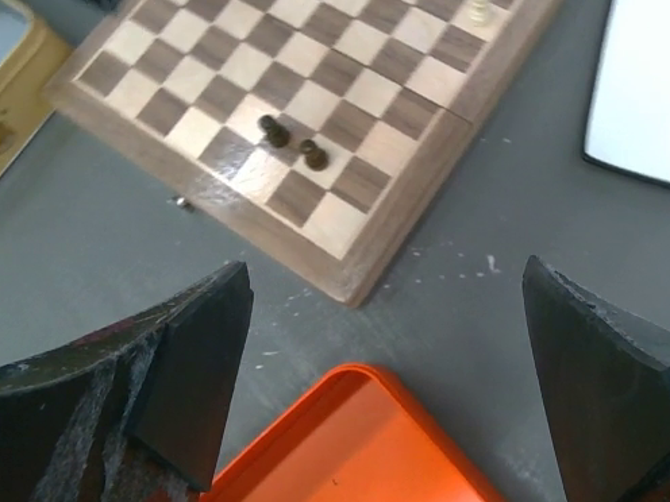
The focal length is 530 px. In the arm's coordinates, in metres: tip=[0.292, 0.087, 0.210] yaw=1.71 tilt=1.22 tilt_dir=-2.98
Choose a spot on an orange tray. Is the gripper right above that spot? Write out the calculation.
Orange tray: pixel (354, 455)
Spot straight below the gripper: (414, 341)
Offset right in the picture: about -0.038 m
Offset up in the picture: about -0.066 m
Picture right, in the arm's axes = (cos(yaw), sin(yaw)) = (cos(1.71), sin(1.71)) = (-0.139, 0.990)
Picture up, in the arm's axes = (-sin(yaw), cos(yaw)) = (-0.990, -0.139)
Move = offset right * picture right + offset up * picture up = -0.038 * (-0.139, 0.990) + (-0.066) * (-0.990, -0.139) = (0.071, -0.028) m
New position = tip + move = (0.292, 0.087) + (0.071, -0.028) = (0.363, 0.059) m
Length of the move = sqrt(0.071^2 + (-0.028)^2) = 0.076 m
Lined up (within 0.02 m)? 0.076 >= 0.02, so no
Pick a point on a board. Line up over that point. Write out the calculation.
Board: pixel (342, 38)
Spot straight below the gripper: (414, 341)
Offset right in the picture: about -0.049 m
Offset up in the picture: about 0.208 m
Picture right, in the arm's axes = (cos(yaw), sin(yaw)) = (cos(1.71), sin(1.71)) = (-0.139, 0.990)
Picture up, in the arm's axes = (-sin(yaw), cos(yaw)) = (-0.990, -0.139)
Move = offset right * picture right + offset up * picture up = -0.049 * (-0.139, 0.990) + 0.208 * (-0.990, -0.139) = (-0.199, -0.077) m
New position = tip + move = (0.292, 0.087) + (-0.199, -0.077) = (0.093, 0.010) m
Length of the move = sqrt((-0.199)^2 + (-0.077)^2) = 0.213 m
Lined up to begin with (within 0.02 m)? 0.213 >= 0.02, so no
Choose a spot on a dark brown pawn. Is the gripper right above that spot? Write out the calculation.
Dark brown pawn: pixel (315, 155)
Spot straight below the gripper: (414, 341)
Offset right in the picture: about -0.061 m
Offset up in the picture: about 0.113 m
Picture right, in the arm's axes = (cos(yaw), sin(yaw)) = (cos(1.71), sin(1.71)) = (-0.139, 0.990)
Picture up, in the arm's axes = (-sin(yaw), cos(yaw)) = (-0.990, -0.139)
Move = offset right * picture right + offset up * picture up = -0.061 * (-0.139, 0.990) + 0.113 * (-0.990, -0.139) = (-0.103, -0.076) m
New position = tip + move = (0.292, 0.087) + (-0.103, -0.076) = (0.189, 0.011) m
Length of the move = sqrt((-0.103)^2 + (-0.076)^2) = 0.128 m
Lined up (within 0.02 m)? 0.128 >= 0.02, so no
